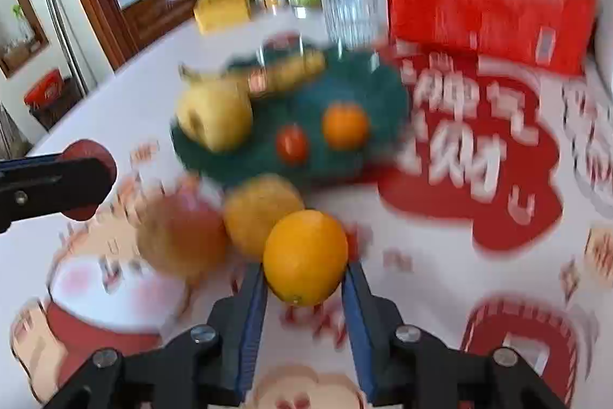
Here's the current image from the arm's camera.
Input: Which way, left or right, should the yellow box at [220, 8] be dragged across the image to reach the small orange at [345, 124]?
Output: right
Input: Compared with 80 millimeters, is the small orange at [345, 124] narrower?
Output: Yes
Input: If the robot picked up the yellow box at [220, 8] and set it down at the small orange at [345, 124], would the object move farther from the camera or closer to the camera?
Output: closer
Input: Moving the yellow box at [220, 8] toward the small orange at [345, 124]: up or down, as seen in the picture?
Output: down
